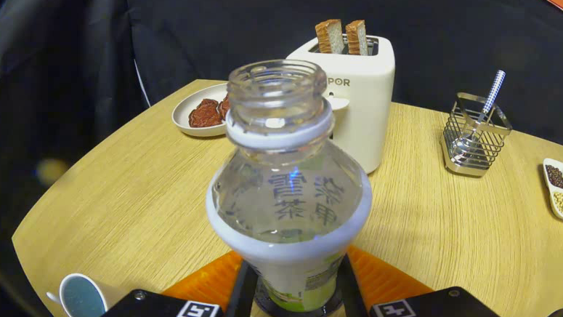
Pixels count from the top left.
farther item, the white toaster seen at <361, 97> vs the point at <144, 30> - the point at <144, 30>
sensor-to-round wooden table seen at <132, 206> distance - 11.6 inches
3D distance between the point at <172, 265> and the utensil seen at <473, 137> - 16.1 inches
